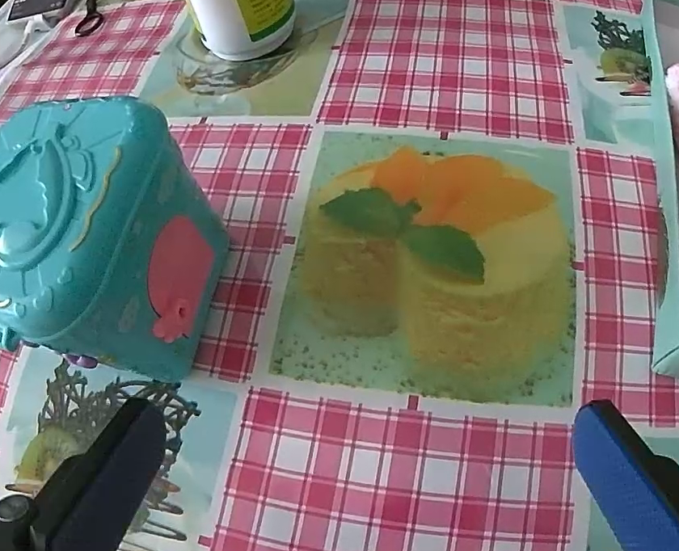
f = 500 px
(1) How far is point column 431, row 32 from me, looking through this camera, in centimeters?
Solution: 25.1 centimetres
(2) camera to point column 191, row 129 longer than camera to point column 462, row 480? Write 1 for yes and 0 for no.
Solution: 1
(3) Point column 212, row 279 and point column 191, row 129: distance, in centimeters?
Solution: 9.4 centimetres
(4) Quick one: depth of point column 312, row 431, in centimeters?
Solution: 17.1 centimetres
(5) Work out how far point column 494, row 404 is from the camera's viewpoint. (in centimeters)
Solution: 16.4 centimetres
(6) I wonder if point column 285, row 477 is further away from the camera than point column 212, row 279. Write 1 for yes and 0 for no.
Solution: 0
